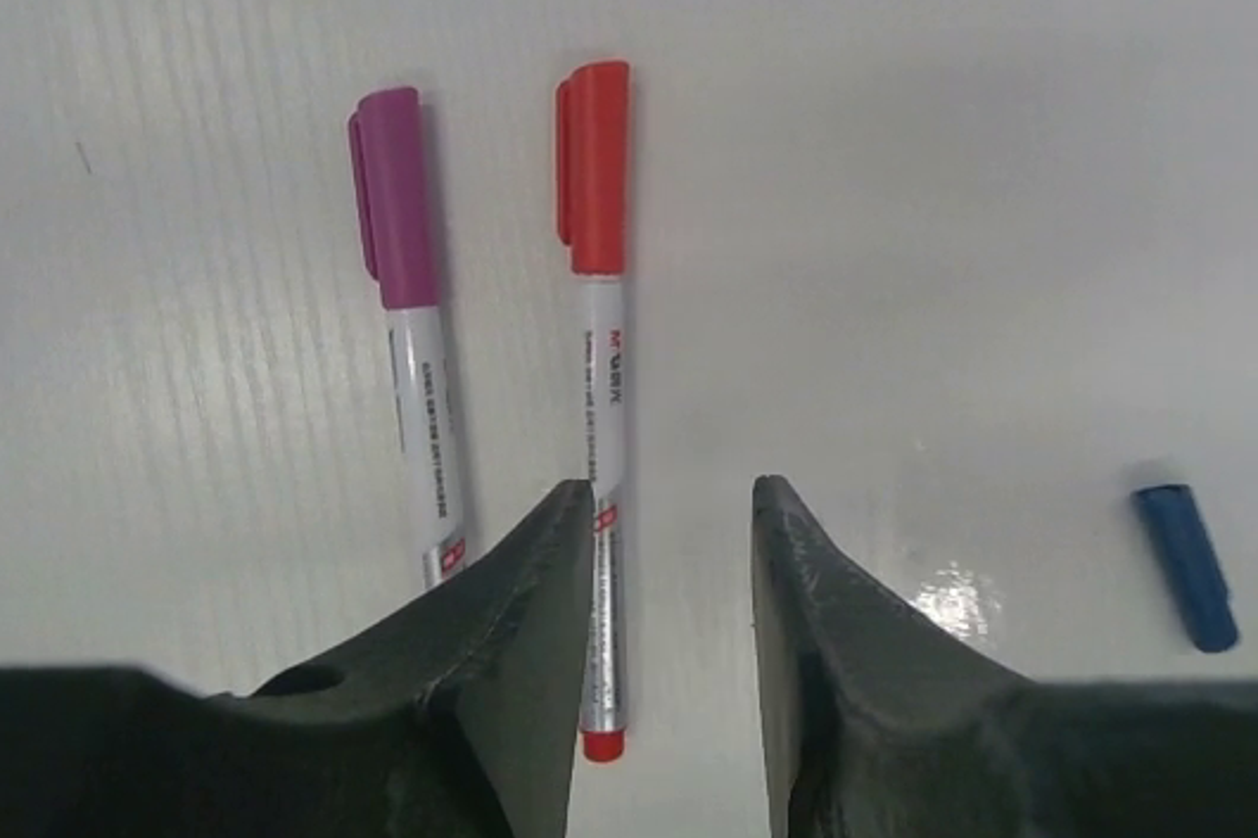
1. Assuming grippers parked at each side edge of the image and the closer one picks things up, will the right gripper pick up the purple cap at (388, 119)?
No
2. If the red cap at (594, 96) were pushed sideways until it fit snugly against the purple cap at (388, 119), which way would it travel in the photo, right or left?
Left
